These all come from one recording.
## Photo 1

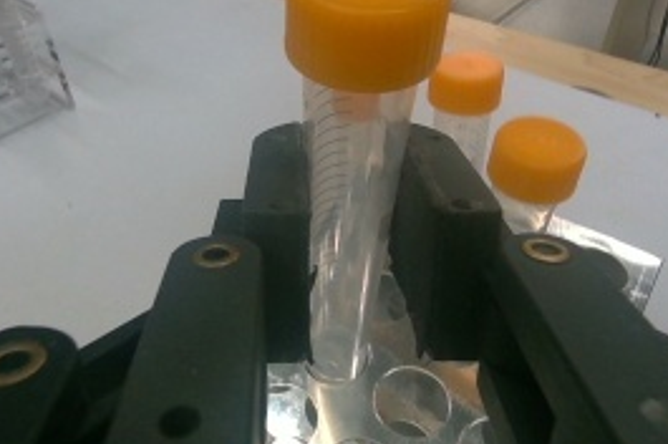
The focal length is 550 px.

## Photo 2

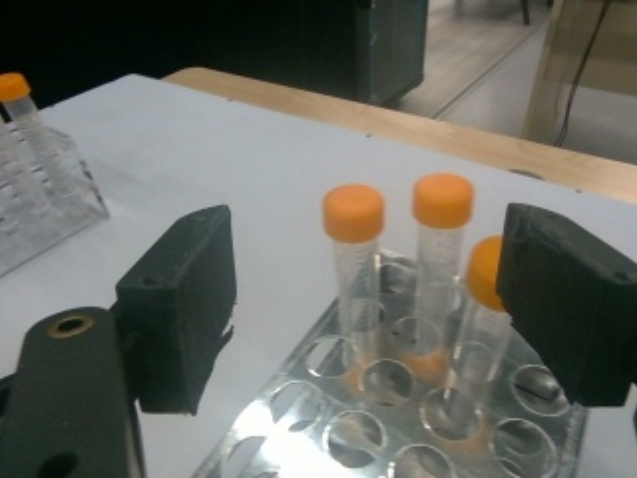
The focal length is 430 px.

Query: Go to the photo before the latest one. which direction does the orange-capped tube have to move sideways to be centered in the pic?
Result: left
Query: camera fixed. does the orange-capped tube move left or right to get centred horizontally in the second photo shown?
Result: left
